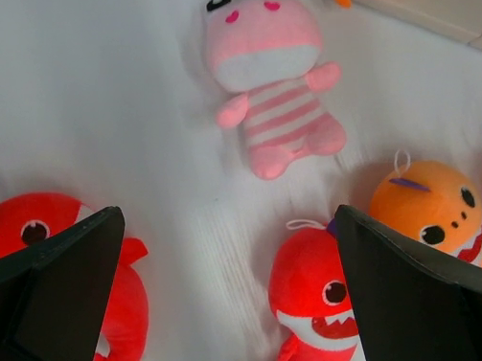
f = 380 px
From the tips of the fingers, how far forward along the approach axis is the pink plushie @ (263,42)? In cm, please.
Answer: It's 23.2 cm.
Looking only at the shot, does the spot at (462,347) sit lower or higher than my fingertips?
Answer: In the shot, the spot at (462,347) appears lower than the fingertips.
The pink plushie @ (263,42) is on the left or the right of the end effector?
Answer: Right, I think.
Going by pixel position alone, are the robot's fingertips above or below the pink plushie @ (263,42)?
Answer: The robot's fingertips appear below the pink plushie @ (263,42) in the camera image.
